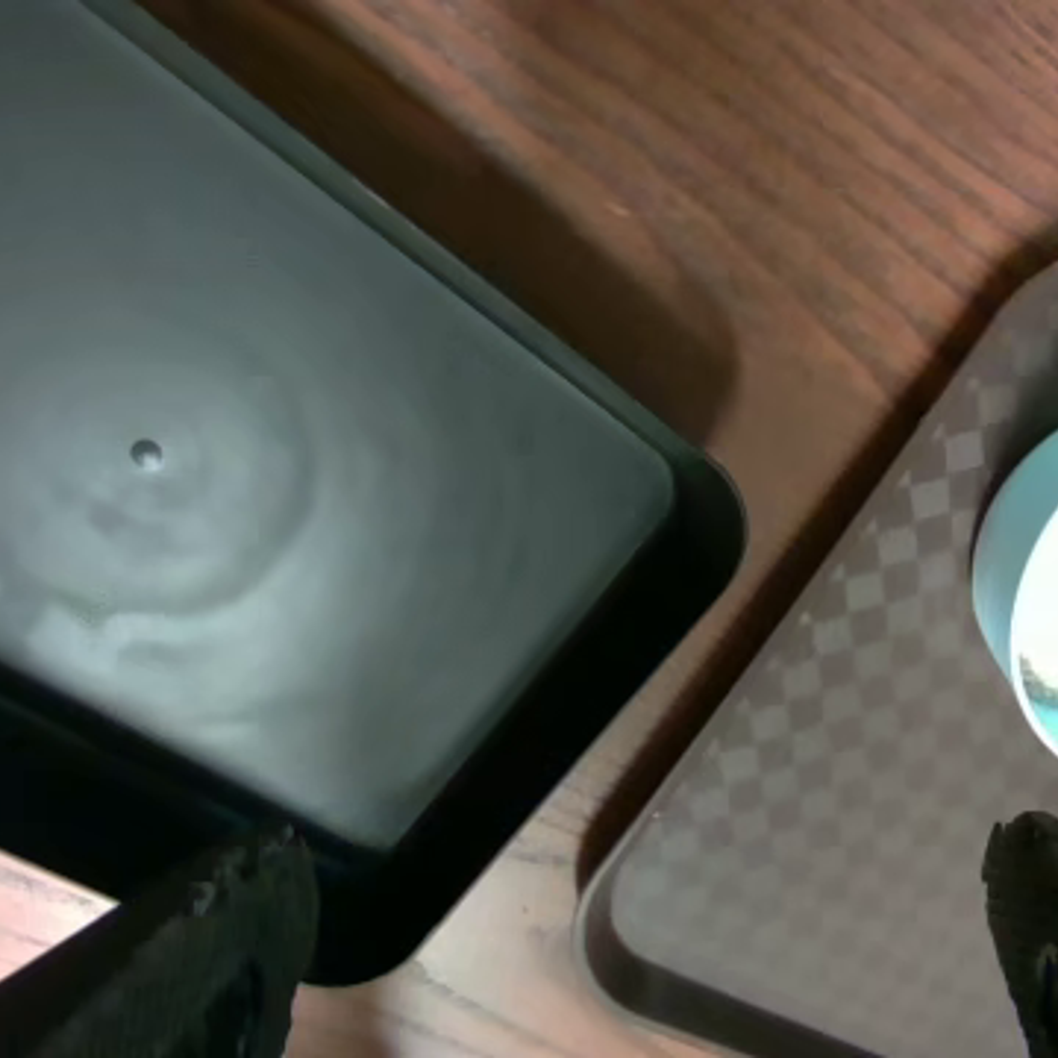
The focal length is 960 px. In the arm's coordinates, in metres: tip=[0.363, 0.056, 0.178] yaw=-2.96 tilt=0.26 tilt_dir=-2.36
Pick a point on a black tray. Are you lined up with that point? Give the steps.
Black tray: pixel (207, 545)
Spot straight below the gripper: (499, 450)
Error right in the image ≈ -0.081 m
Error up in the image ≈ -0.024 m
Image right, in the arm's axes = (cos(yaw), sin(yaw)) = (cos(-2.96), sin(-2.96)) = (-0.984, -0.181)
Image up, in the arm's axes = (-sin(yaw), cos(yaw)) = (0.181, -0.984)
Move = error right * image right + error up * image up = -0.081 * (-0.984, -0.181) + (-0.024) * (0.181, -0.984) = (0.075, 0.038) m
Goal = tip + move = (0.363, 0.056) + (0.075, 0.038) = (0.438, 0.094) m
Distance to move = sqrt(0.075^2 + 0.038^2) = 0.084 m
Lined up (within 0.02 m)? 0.084 >= 0.02, so no
